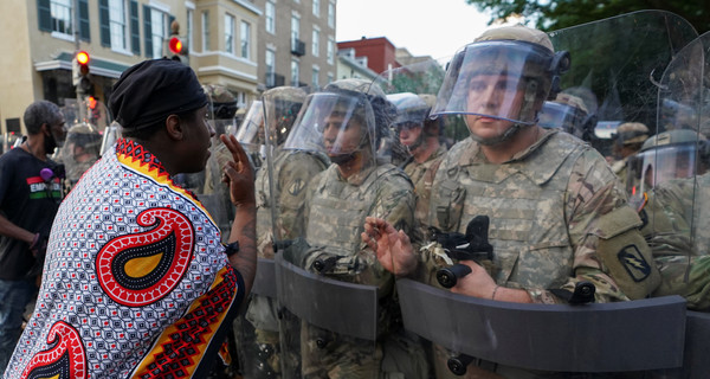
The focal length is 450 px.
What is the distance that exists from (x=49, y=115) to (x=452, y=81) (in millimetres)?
3401

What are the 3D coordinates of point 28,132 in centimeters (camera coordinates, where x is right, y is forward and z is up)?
(-259, 359, 46)

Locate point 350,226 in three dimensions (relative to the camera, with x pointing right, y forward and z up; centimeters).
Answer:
(-2, 189, -16)

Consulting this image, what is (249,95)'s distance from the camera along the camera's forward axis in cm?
2531

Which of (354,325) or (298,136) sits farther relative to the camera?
(298,136)

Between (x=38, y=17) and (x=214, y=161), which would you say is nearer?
(x=214, y=161)

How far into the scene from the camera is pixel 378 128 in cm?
197

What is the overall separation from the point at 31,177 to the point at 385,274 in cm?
314

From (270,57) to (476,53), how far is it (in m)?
28.5

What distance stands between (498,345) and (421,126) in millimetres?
1149

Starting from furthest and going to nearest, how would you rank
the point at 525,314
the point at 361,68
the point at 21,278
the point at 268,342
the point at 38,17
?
the point at 361,68 → the point at 38,17 → the point at 21,278 → the point at 268,342 → the point at 525,314

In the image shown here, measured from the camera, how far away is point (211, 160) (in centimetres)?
343

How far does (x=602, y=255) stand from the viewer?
1367mm

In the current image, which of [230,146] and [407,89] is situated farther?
[407,89]

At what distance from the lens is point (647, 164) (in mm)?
2592

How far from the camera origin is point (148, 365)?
4.14 feet

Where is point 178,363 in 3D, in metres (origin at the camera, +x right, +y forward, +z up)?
(-0.51, 1.30, -0.50)

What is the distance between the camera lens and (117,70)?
55.0ft

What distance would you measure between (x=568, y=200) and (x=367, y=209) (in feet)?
2.52

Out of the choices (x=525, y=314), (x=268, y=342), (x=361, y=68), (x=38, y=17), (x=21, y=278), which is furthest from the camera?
(x=361, y=68)

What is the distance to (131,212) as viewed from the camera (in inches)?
48.3

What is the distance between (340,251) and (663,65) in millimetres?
1451

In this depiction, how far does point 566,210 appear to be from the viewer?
4.72ft
